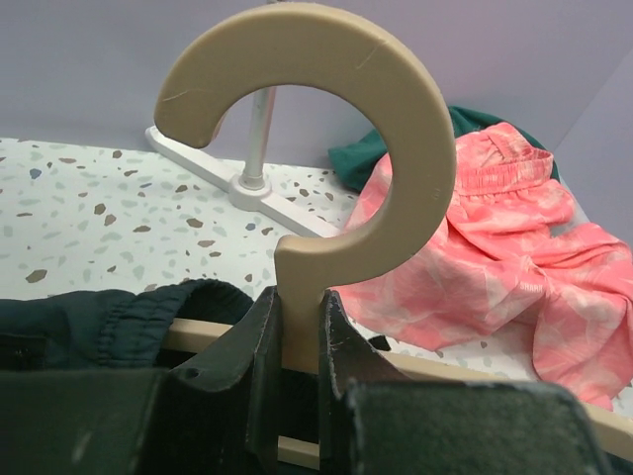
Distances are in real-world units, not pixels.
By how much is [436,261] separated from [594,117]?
1.773 feet

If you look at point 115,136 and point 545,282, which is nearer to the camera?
point 545,282

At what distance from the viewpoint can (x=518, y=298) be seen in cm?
39.8

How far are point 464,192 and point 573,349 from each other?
0.250m

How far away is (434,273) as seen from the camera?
402mm

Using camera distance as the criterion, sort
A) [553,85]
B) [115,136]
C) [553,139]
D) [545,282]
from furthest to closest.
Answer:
[553,139]
[553,85]
[115,136]
[545,282]

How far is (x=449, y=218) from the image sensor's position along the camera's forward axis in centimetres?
51.0

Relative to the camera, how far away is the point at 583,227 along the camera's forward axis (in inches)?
20.08

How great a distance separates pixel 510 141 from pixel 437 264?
321 mm

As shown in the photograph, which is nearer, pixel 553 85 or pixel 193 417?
pixel 193 417

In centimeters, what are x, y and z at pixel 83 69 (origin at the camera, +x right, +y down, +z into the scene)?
(-31.7, -22.6, 50.5)

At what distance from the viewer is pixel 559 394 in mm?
33

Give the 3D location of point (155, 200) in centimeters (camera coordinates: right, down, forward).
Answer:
(-21.9, -5.3, 50.4)

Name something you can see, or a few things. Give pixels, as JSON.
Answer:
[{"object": "hanger", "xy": [420, 148]}]

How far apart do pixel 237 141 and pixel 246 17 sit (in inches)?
22.53

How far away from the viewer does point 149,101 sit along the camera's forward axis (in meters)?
0.553

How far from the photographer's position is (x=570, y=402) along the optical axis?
33 millimetres

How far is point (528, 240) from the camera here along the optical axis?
50.4cm
